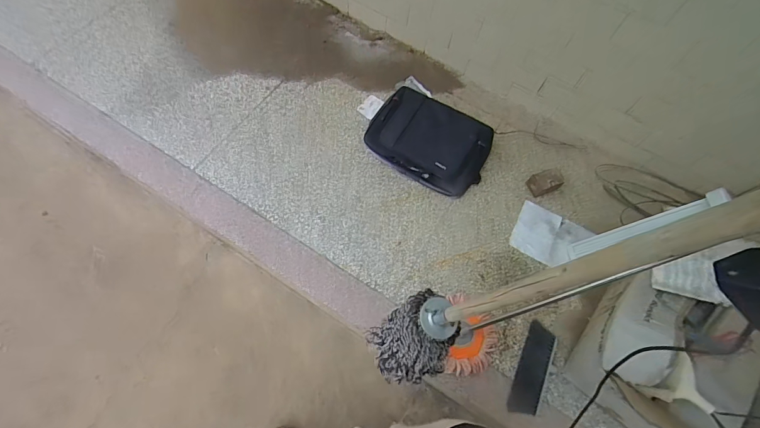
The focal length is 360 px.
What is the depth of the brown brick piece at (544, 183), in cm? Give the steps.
Edges: (527, 188), (562, 175)
Physical size ≈ 13.7 cm
Apparent size = √((562 - 527)² + (188 - 175)²) = 37 px
Distance = focal length · physical size / apparent size = 360 · 13.7 / 37 = 133.3 cm
